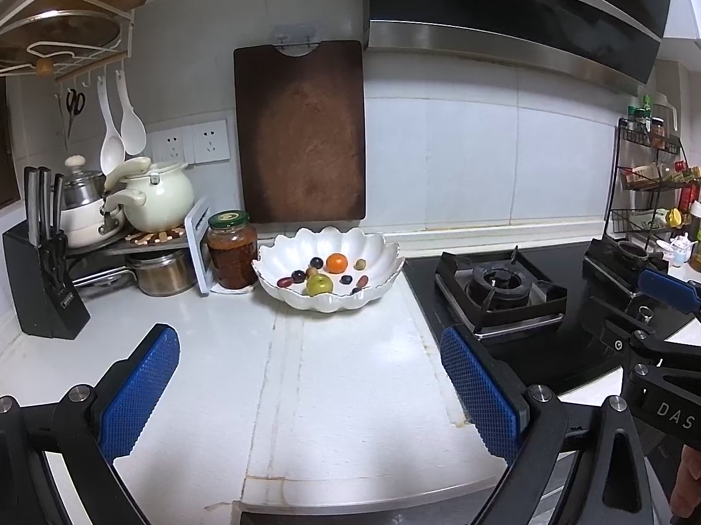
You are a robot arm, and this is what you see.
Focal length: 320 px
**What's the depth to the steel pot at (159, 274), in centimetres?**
approx. 58.8 centimetres

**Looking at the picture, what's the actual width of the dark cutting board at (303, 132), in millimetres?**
approx. 263 millimetres

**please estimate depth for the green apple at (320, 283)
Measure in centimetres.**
approx. 54.3 centimetres

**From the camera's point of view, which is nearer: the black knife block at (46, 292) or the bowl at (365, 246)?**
the black knife block

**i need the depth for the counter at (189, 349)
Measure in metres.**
approx. 0.462 metres

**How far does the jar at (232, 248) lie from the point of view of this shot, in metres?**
approx. 0.585 metres

